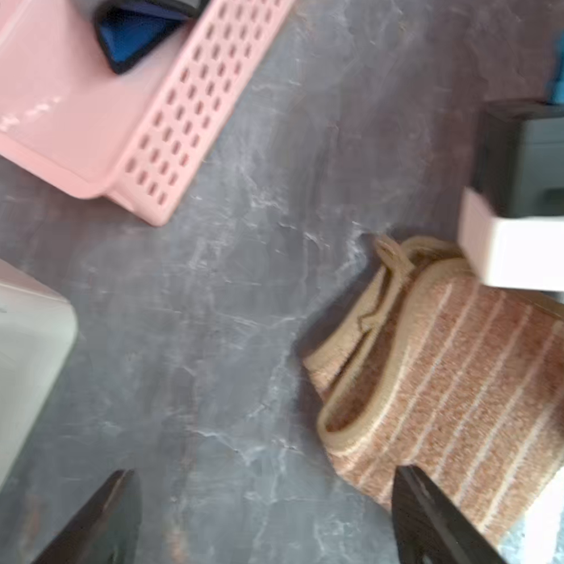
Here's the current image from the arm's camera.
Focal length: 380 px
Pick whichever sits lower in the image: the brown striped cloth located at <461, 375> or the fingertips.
the fingertips

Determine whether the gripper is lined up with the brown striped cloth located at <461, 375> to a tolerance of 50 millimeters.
no

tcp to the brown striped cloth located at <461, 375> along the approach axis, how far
10 centimeters

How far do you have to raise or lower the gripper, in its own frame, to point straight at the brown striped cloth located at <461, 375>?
down 6 centimeters

